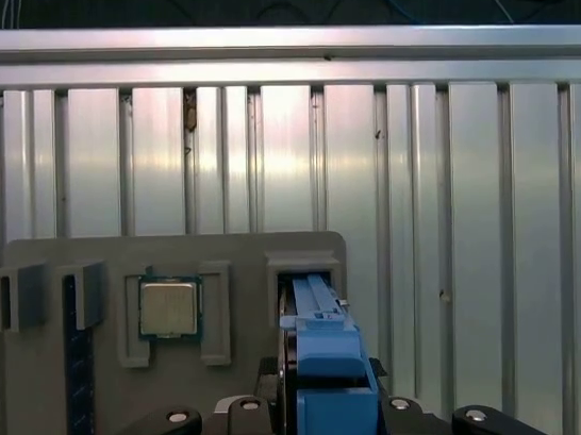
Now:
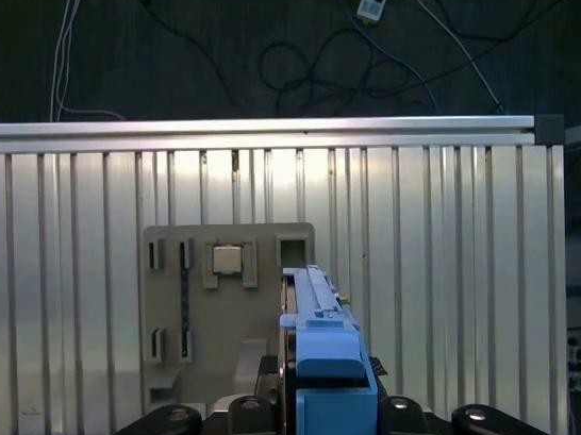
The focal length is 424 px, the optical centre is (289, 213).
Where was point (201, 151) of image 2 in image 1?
[122, 90]
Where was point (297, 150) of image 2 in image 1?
[312, 89]
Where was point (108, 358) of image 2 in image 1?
out of view
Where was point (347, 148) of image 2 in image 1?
[410, 85]
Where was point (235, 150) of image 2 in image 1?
[190, 88]
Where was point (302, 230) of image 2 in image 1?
[322, 247]
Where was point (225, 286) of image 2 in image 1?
[165, 362]
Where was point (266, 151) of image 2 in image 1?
[251, 91]
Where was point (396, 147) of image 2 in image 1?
[505, 84]
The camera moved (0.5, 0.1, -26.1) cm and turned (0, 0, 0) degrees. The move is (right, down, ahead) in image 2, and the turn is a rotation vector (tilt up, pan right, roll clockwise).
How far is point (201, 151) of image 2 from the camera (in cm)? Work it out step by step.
In image 1: (122, 90)
Lens distortion: small
Corrected for the turn = (122, 90) rotated by (0, 0, 0) degrees = (122, 90)
Parallax in x = 122 − 201 = -79 px
Pixels from centre = 122 − 289 = -167 px
Depth = (focal length × move right − pixels from centre × move ahead) ÷ parallax = (424 × 0.5 − (-167) × (-26.1)) ÷ (-79) = (212 − 4358.7) ÷ (-79) = -4146.7 ÷ (-79) = 52.5 cm
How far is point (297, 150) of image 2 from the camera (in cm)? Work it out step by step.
In image 1: (312, 89)
Lens distortion: small
Corrected for the turn = (312, 89) rotated by (0, 0, 0) degrees = (312, 89)
Parallax in y = 89 − 150 = -61 px
Pixels from centre = 89 − 213 = -124 px
Depth = (focal length × move down − pixels from centre × move ahead) ÷ parallax = (424 × 0.1 − (-124) × (-26.1)) ÷ (-61) = (42.4 − 3236.4) ÷ (-61) = -3194 ÷ (-61) = 52.4 cm
